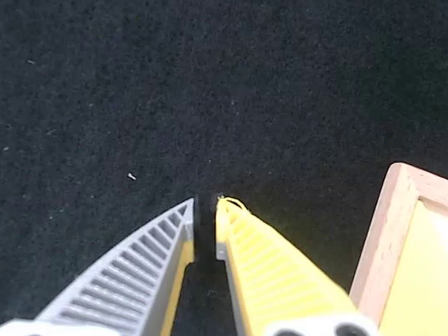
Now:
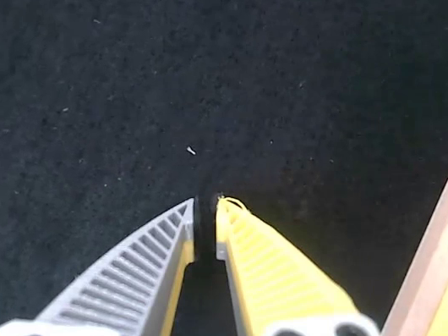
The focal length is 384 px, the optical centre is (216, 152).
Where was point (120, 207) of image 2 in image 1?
[66, 238]
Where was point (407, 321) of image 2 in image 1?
hidden
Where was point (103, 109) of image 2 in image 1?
[43, 144]
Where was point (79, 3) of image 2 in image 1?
[12, 47]
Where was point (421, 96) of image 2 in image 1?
[349, 102]
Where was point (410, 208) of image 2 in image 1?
[350, 211]
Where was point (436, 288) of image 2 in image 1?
[381, 287]
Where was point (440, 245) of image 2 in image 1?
[380, 244]
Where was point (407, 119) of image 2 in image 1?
[339, 126]
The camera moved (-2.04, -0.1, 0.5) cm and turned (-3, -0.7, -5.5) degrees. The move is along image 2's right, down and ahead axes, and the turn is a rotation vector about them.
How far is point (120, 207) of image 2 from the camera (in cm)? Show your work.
Same point in image 1: (66, 238)
Lens distortion: small
Without the rotation = (66, 238) rotated by (3, 0.7, 5.5) degrees = (66, 203)
Parallax in x = 66 − 120 = -54 px
Pixels from centre = 66 − 216 = -150 px
Depth = (focal length × move right − pixels from centre × move ahead) / parallax = (384 × (-2.04) − (-150) × 0.5) / (-54) = (-783.36 − (-75)) / (-54) = -708.36 / (-54) = 13.1 cm
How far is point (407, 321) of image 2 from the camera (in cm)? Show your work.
Same point in image 1: hidden, so can't triangulate
Depth by eye ≈ 13.1 cm
